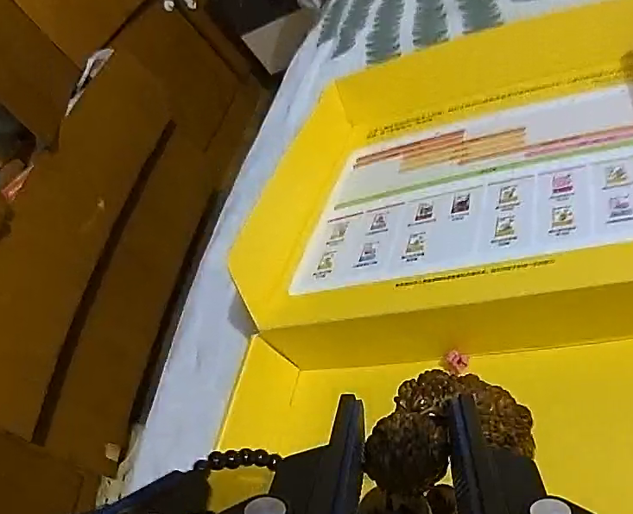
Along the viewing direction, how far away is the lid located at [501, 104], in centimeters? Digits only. 41.2
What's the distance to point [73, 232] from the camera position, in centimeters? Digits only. 95.5
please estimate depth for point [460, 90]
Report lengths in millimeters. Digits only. 453
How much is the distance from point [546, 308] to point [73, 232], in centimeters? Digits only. 91.2
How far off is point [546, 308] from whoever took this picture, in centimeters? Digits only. 26.4
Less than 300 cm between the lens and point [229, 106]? yes
